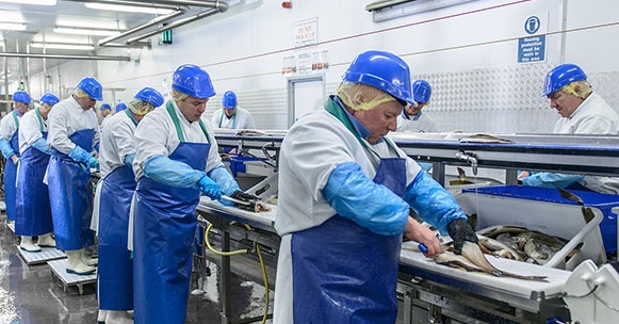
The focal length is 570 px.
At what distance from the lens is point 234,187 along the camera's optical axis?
122 inches

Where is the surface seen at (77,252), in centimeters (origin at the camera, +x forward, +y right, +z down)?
(495, -203, 79)

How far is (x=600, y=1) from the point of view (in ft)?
14.9

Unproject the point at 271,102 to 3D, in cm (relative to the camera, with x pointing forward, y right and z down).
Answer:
(848, -57, -87)

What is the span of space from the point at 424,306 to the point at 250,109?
6893mm

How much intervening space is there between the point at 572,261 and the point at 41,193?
5150 mm

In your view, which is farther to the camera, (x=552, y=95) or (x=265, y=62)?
(x=265, y=62)

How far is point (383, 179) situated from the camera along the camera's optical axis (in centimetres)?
188

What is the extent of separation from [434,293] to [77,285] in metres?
3.64

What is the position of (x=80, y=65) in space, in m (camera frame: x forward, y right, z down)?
(16.22, -6.49, -2.73)

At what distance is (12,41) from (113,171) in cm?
1185

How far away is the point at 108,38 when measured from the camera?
11273mm

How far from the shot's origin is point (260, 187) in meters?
3.66

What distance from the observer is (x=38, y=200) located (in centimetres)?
568

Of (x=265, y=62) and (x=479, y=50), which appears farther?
(x=265, y=62)

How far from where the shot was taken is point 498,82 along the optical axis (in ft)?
17.3

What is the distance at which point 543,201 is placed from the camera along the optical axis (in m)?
2.36

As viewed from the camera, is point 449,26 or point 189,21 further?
point 189,21

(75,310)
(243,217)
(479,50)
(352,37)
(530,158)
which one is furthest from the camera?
(352,37)

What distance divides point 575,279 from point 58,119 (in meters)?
4.38

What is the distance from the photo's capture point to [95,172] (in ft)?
16.1

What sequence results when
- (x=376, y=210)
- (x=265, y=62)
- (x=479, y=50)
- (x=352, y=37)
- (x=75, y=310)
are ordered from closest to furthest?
(x=376, y=210), (x=75, y=310), (x=479, y=50), (x=352, y=37), (x=265, y=62)

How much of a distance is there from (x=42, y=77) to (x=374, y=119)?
868 inches
